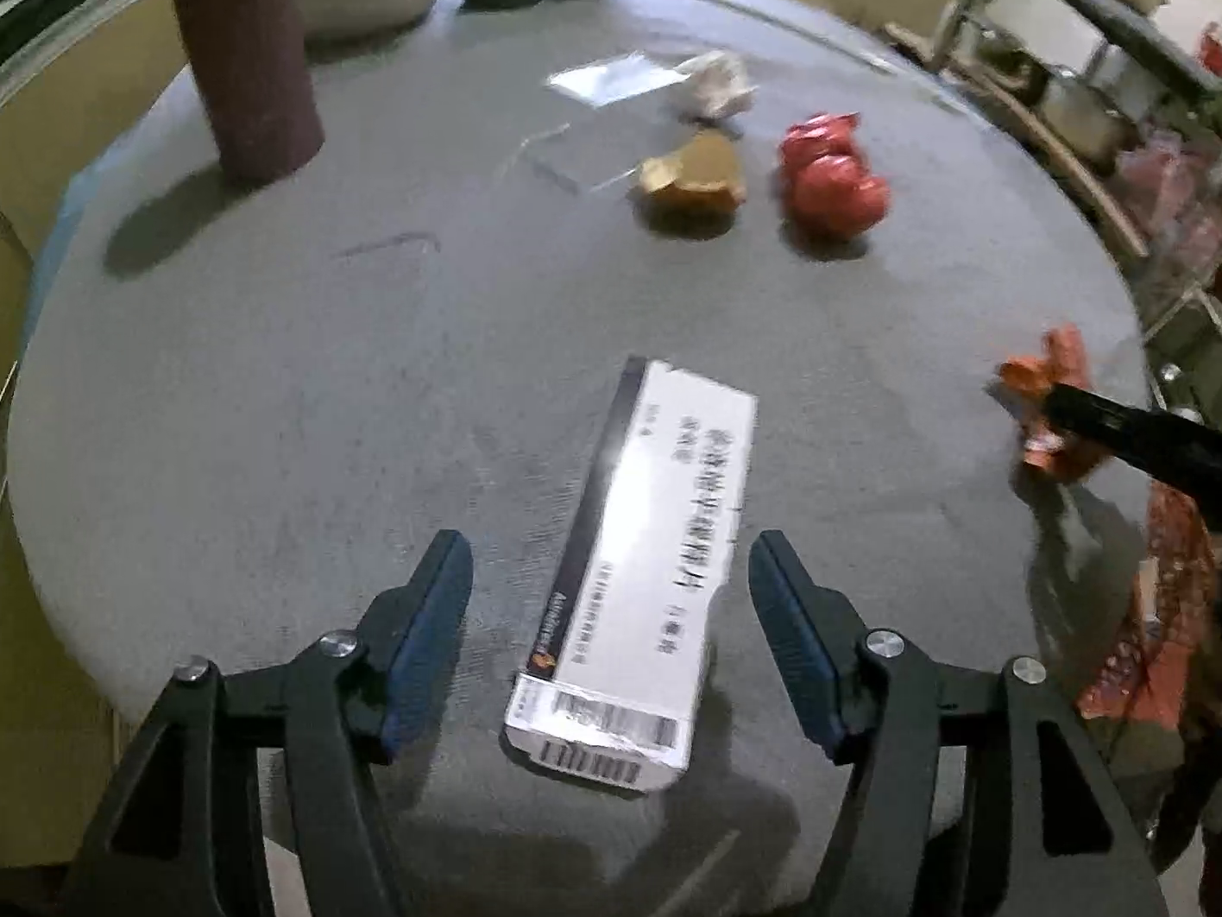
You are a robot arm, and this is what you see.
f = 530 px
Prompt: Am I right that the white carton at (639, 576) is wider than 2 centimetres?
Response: yes

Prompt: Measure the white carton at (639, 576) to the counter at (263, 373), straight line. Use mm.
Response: 149 millimetres

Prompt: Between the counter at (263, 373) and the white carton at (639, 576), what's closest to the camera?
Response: the white carton

